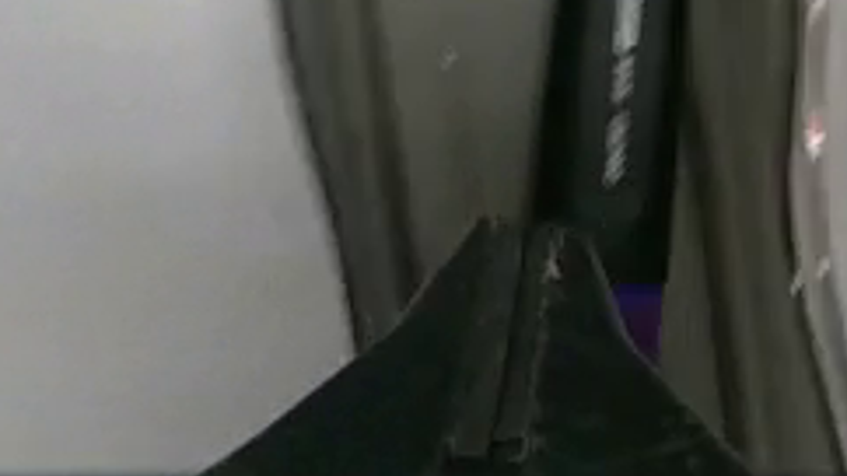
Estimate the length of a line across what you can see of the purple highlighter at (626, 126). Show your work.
Physical size: about 2.6 cm
Endpoints: (541, 120), (677, 131)
Size in the image = sqrt((677 - 541)^2 + (131 - 120)^2) = 136 px
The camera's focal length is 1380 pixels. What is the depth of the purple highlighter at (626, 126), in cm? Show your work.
Distance from the camera = focal length * physical size / size in the image = 1380 * 2.6 / 136 = 26.4 cm
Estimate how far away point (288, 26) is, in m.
0.264
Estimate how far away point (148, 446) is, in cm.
27.5
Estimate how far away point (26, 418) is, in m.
0.272
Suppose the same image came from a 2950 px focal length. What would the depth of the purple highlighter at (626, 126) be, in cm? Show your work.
Distance from the camera = focal length * physical size / size in the image = 2950 * 2.6 / 136 = 56.4 cm
